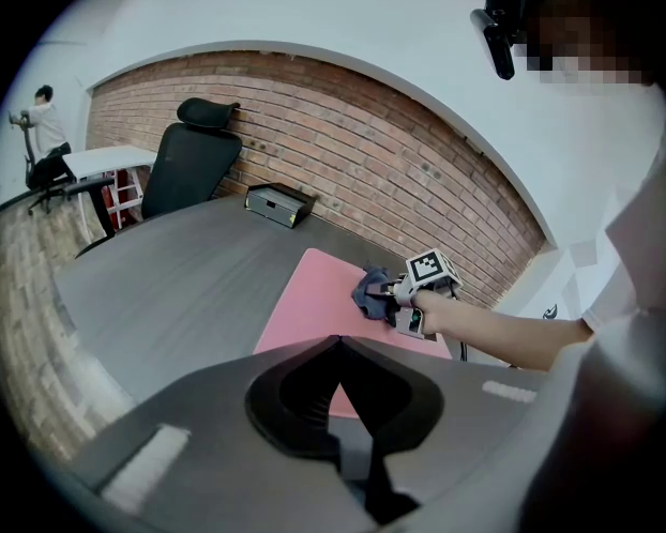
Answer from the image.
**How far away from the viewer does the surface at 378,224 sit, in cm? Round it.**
76 centimetres

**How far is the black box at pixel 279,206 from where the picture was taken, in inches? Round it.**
20 inches

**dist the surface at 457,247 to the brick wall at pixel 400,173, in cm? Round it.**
53 centimetres

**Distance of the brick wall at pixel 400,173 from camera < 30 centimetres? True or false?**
False

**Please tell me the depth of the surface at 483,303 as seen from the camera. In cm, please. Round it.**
94 centimetres

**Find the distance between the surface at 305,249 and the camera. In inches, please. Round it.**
19 inches

